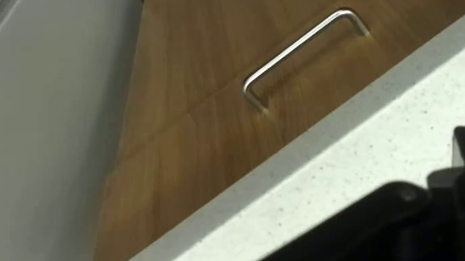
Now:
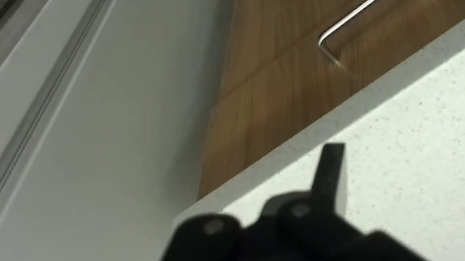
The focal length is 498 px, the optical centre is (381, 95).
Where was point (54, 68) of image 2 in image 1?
out of view
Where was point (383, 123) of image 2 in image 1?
[329, 172]
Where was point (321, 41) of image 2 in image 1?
[246, 86]
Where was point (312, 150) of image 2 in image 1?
[243, 209]
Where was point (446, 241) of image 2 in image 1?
out of view
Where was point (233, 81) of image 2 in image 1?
[135, 141]
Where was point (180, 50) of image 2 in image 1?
[67, 111]
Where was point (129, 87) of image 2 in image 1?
out of view
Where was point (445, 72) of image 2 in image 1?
[398, 109]
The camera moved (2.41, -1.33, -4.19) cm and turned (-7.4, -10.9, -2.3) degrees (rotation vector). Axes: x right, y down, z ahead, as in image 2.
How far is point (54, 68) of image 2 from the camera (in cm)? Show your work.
In image 1: out of view, so can't triangulate
Estimated depth ≈ 54.9 cm
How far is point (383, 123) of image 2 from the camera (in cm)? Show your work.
In image 1: (329, 172)
Lens distortion: small
Without the rotation = (329, 172) rotated by (7.4, 10.9, 2.3) degrees = (422, 107)
Shift in x = 422 - 383 = 39 px
Pixels from centre = 422 - 381 = 41 px
Depth = (focal length * move right - pixels from centre * move ahead) / shift = (498 * 2.41 - 41 * (-4.19)) / 39 = (1200.18 - (-171.79)) / 39 = 1371.97 / 39 = 35.2 cm
